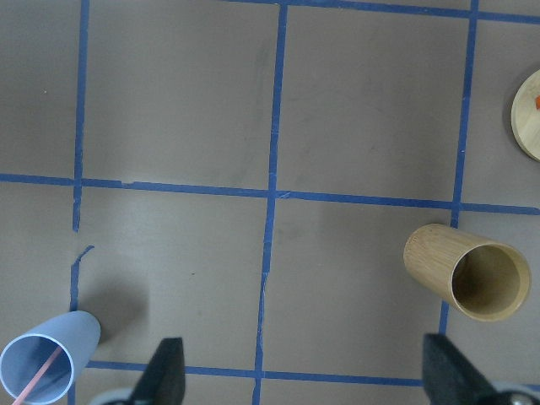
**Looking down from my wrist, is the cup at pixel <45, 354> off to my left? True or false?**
True

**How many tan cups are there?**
One tan cup.

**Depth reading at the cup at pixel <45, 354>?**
47.7 cm from the camera.

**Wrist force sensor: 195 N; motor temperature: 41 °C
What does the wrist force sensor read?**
The wrist force sensor reads 195 N.

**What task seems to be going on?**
The gripper seems to be moving objects, such as cups, around on a taped table.

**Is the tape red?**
No, it's blue.

